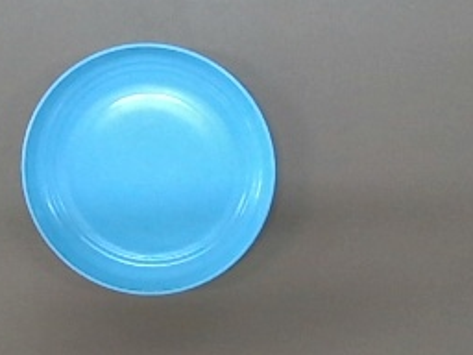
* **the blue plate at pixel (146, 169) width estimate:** 19.7 centimetres
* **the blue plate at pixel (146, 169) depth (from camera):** 57.2 centimetres
